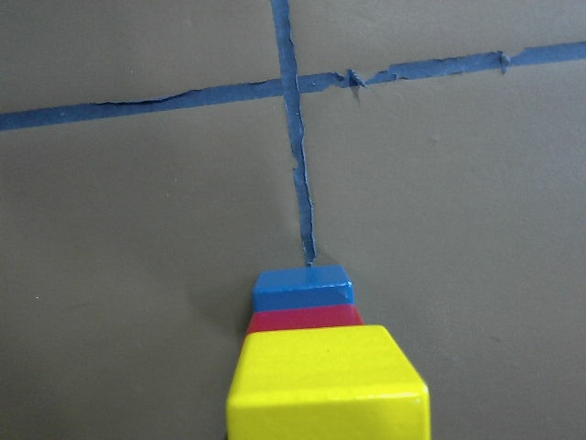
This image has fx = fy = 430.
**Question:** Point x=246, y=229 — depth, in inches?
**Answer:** 10.0

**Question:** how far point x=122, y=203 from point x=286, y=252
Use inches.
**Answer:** 4.0

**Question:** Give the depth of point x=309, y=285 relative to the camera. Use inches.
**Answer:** 8.2

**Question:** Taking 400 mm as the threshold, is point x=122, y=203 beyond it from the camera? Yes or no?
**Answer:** No.

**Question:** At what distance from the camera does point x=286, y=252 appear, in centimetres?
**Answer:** 25.6

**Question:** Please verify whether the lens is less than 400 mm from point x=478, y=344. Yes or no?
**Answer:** Yes.

